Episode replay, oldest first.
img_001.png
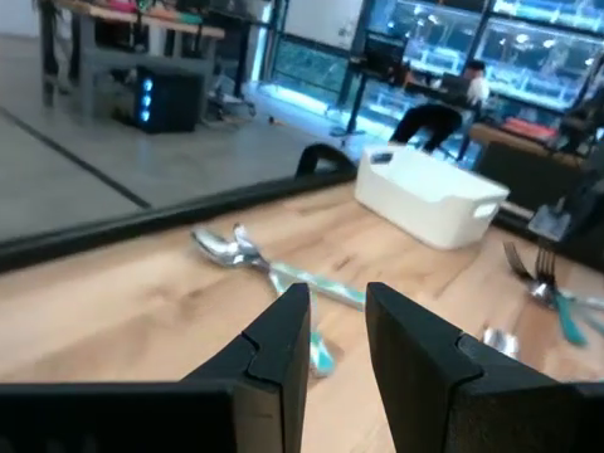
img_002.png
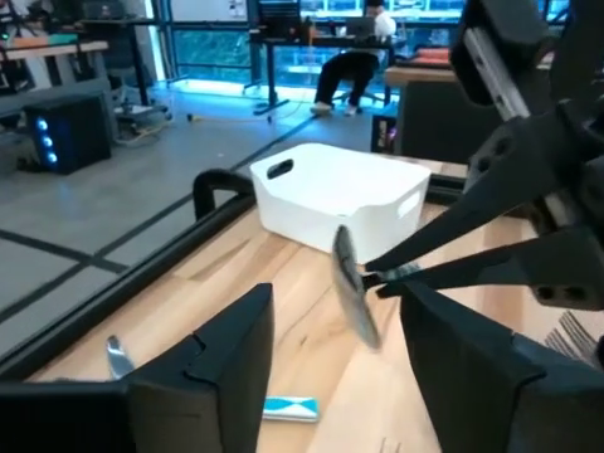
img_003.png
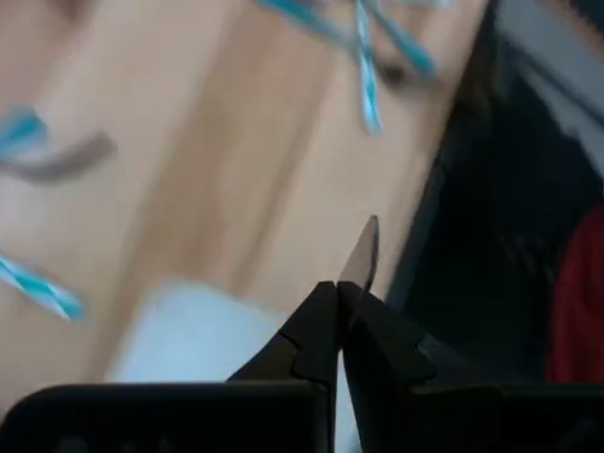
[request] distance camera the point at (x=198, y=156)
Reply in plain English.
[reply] Looks like 0.33 m.
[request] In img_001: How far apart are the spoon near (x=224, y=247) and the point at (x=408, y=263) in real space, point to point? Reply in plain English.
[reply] It's about 0.22 m.
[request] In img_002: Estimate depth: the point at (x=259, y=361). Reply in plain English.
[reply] 0.08 m from the camera.
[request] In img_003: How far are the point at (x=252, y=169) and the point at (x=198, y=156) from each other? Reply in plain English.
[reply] I get 0.05 m.
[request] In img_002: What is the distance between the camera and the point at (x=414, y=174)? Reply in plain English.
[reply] I'd say 0.49 m.
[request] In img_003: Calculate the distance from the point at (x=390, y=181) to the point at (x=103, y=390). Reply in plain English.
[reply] 0.39 m or so.
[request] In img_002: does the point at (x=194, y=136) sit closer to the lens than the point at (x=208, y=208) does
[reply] no
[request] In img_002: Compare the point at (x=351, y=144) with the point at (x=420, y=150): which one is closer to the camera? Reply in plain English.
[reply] The closer one is the point at (x=420, y=150).
